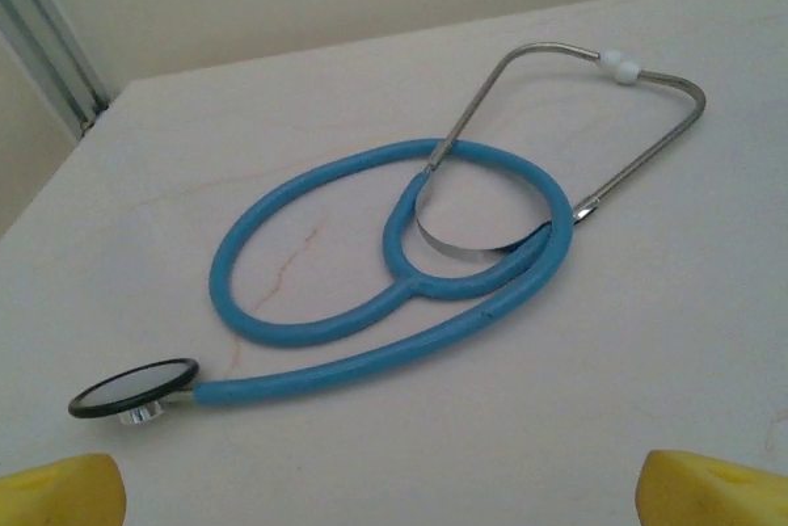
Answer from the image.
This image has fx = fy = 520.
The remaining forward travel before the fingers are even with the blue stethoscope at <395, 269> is 129 mm.
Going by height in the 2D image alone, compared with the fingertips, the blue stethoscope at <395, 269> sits higher.
